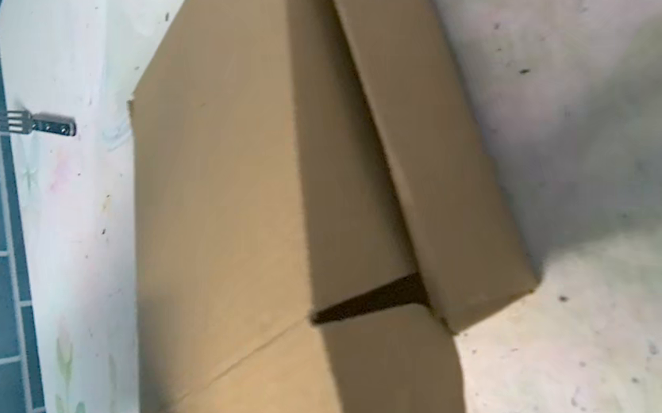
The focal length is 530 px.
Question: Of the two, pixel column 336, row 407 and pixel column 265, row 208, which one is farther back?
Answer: Pixel column 265, row 208.

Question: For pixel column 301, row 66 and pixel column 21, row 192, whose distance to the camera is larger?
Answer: Pixel column 21, row 192.

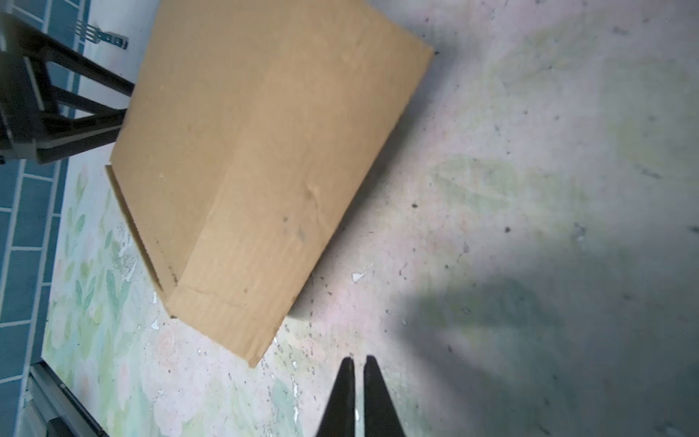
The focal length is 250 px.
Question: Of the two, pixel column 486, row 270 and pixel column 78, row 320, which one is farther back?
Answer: Pixel column 78, row 320.

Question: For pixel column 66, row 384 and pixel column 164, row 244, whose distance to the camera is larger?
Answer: Pixel column 66, row 384.

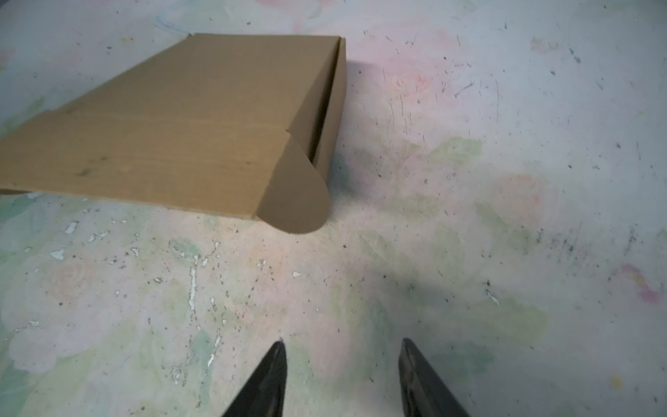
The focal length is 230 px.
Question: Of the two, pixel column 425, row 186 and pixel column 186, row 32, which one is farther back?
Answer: Pixel column 186, row 32.

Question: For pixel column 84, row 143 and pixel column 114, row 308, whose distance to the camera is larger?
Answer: Pixel column 114, row 308.

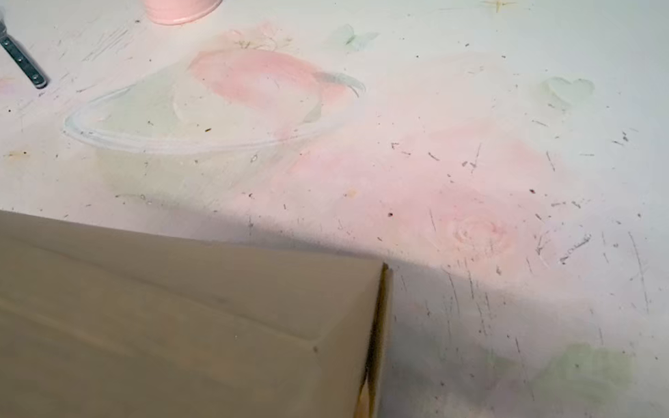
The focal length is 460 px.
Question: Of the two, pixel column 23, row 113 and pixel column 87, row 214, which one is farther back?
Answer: Pixel column 23, row 113.

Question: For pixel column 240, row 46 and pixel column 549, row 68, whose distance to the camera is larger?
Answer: Pixel column 240, row 46.

